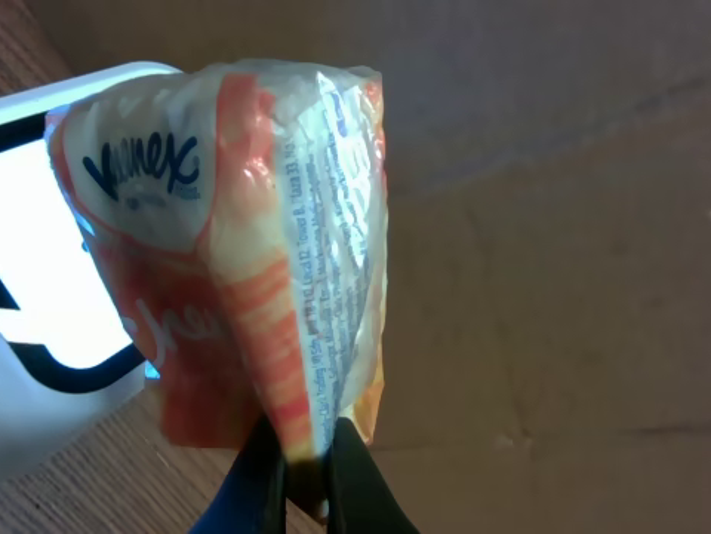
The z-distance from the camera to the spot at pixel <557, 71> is 17.2 centimetres.
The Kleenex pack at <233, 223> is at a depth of 6.5 centimetres.
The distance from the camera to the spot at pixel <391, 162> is 20.5 centimetres.
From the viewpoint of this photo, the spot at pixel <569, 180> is 18.7 centimetres away.
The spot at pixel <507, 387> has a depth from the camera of 24.1 centimetres.
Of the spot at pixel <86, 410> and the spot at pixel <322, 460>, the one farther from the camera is the spot at pixel <86, 410>.
